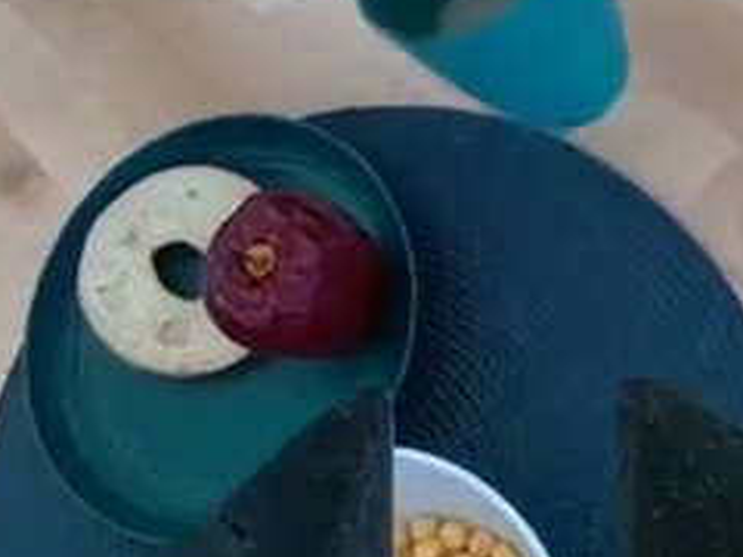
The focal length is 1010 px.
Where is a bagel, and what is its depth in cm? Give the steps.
Pixel: (153, 326)
Edge pixels: (158, 372), (170, 168)
Apparent size = √((170 - 158)² + (372 - 168)²) = 204 px
Physical size ≈ 9.9 cm
Distance = focal length × physical size / apparent size = 1010 × 9.9 / 204 = 49.0 cm
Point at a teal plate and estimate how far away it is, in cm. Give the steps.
Pixel: (153, 437)
Edge pixels: (36, 423), (388, 192)
Apparent size = √((388 - 36)² + (423 - 192)²) = 421 px
Physical size ≈ 20.0 cm
Distance = focal length × physical size / apparent size = 1010 × 20.0 / 421 = 48.0 cm
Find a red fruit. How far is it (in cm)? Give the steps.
Pixel: (292, 258)
Edge pixels: (204, 265), (383, 283)
Apparent size = √((383 - 204)² + (283 - 265)²) = 180 px
Physical size ≈ 7.3 cm
Distance = focal length × physical size / apparent size = 1010 × 7.3 / 180 = 41.0 cm
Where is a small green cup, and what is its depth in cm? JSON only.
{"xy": [518, 35], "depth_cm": 33.4}
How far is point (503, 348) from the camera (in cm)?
43.2
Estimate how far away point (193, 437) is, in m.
0.463
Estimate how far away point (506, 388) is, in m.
0.426
